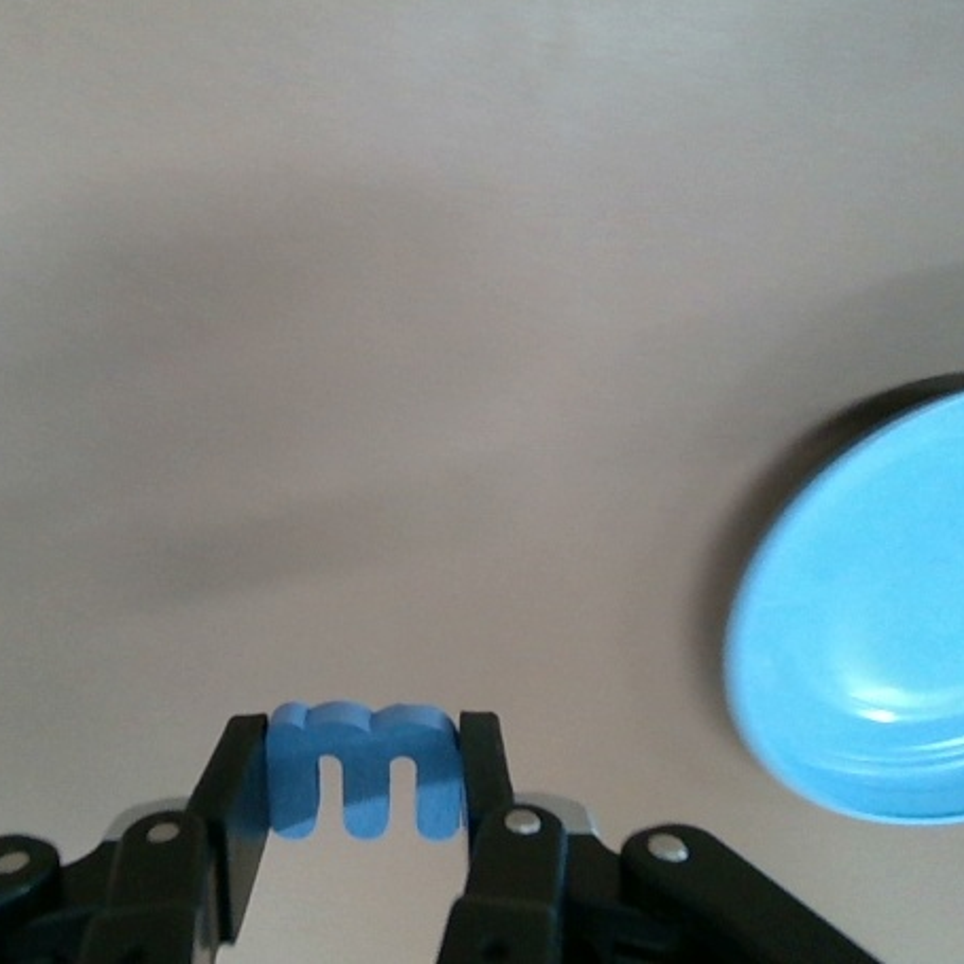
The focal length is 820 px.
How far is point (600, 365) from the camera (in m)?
0.291
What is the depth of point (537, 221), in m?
0.273
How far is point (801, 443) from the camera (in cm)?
30.5
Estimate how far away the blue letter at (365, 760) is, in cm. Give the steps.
True size ≈ 2.8 cm
Endpoints: (365, 706), (365, 840)
Apparent size = 840 - 706 = 134 px
Distance = focal length · true size / apparent size = 820 · 2.8 / 134 = 17.1 cm
